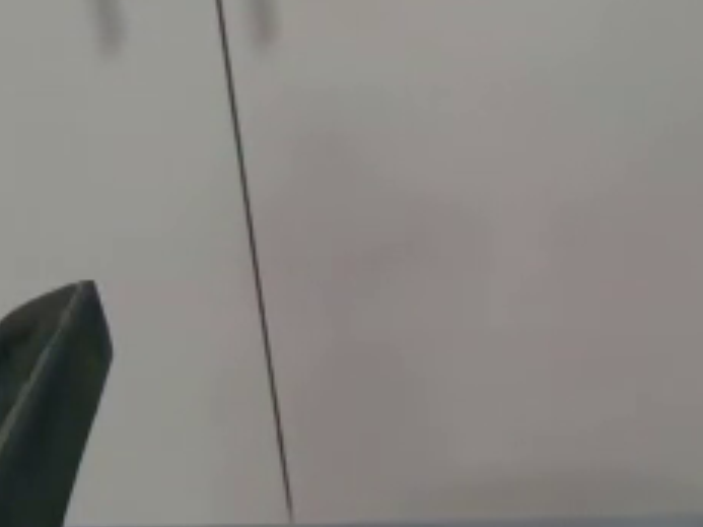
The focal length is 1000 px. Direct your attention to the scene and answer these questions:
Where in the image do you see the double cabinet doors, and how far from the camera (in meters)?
[588,190], 0.583 meters

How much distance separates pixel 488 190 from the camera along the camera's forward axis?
1.914 ft

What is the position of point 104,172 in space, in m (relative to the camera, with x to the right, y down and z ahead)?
(-0.141, -0.051, 0.580)

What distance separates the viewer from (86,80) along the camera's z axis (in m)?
0.549

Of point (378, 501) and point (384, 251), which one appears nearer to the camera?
point (384, 251)

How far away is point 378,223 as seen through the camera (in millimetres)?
598

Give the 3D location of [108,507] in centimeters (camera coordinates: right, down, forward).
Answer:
(-18.6, 18.6, 74.9)

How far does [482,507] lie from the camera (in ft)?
2.449

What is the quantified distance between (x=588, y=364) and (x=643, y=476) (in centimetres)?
12.7

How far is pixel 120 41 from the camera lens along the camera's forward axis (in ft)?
1.758

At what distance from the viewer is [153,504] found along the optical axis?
2.452 feet

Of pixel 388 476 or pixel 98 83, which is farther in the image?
pixel 388 476

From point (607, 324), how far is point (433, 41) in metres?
0.228

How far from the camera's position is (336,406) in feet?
2.250

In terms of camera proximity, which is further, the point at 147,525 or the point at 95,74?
the point at 147,525

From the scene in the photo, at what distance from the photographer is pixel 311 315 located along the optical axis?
0.639 meters

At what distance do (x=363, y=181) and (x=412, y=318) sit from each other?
0.348ft

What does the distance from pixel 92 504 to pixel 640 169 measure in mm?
470
